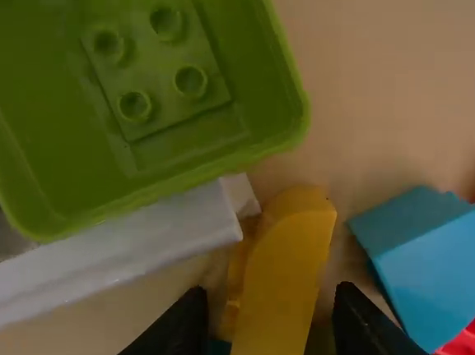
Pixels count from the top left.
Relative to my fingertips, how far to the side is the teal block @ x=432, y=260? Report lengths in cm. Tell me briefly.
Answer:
Should be 4.0 centimetres right.
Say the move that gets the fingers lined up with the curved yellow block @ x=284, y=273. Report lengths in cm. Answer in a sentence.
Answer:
The offset is 0.3 centimetres right and 1.6 centimetres up.
